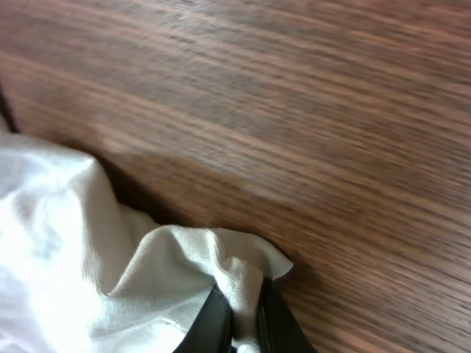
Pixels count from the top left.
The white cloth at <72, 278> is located 54mm from the end effector's fingertips.
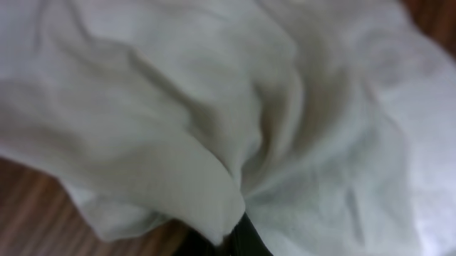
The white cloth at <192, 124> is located 42mm from the end effector's fingertips.
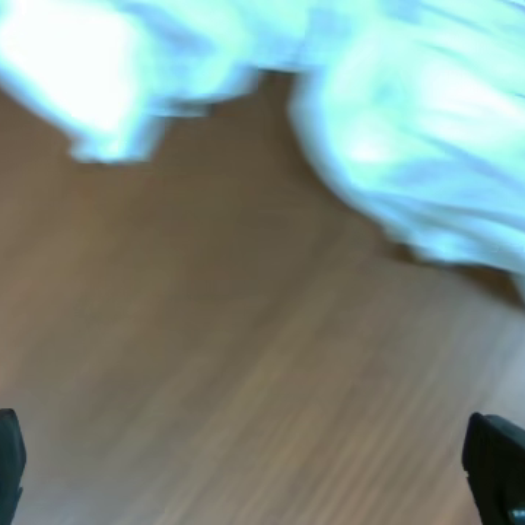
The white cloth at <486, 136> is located 241mm from the end effector's fingertips.
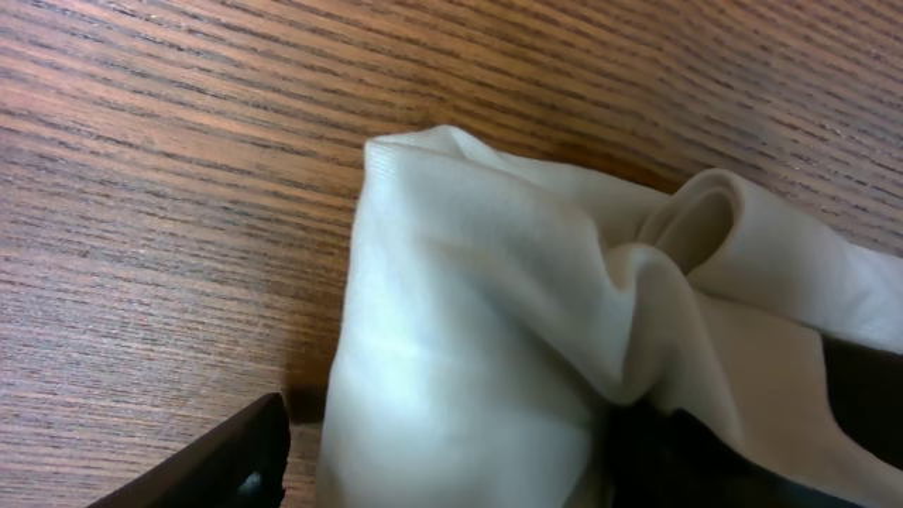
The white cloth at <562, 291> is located 39mm from the end effector's fingertips.
